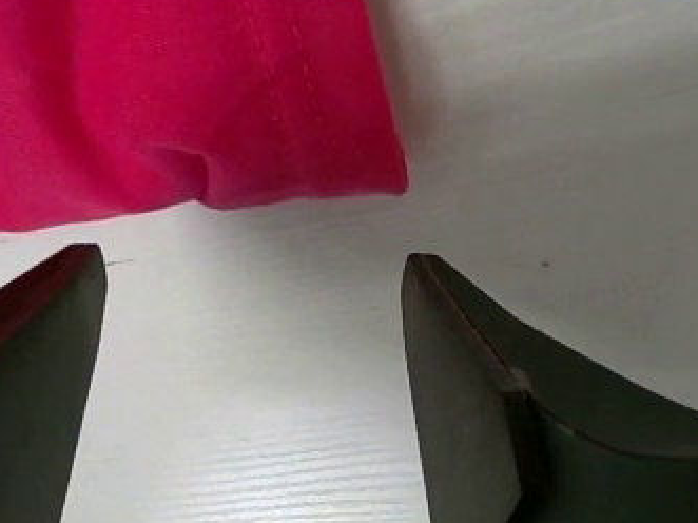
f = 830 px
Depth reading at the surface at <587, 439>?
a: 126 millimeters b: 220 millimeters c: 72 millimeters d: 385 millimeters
c: 72 millimeters

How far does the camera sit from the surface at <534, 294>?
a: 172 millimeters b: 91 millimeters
a: 172 millimeters

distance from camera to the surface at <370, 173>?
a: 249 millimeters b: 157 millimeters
b: 157 millimeters

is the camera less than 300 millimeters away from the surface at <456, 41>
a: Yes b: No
a: Yes

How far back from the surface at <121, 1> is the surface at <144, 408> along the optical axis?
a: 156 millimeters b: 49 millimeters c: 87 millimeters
c: 87 millimeters

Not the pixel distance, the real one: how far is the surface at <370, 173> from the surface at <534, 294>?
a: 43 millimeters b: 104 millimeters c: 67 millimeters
a: 43 millimeters

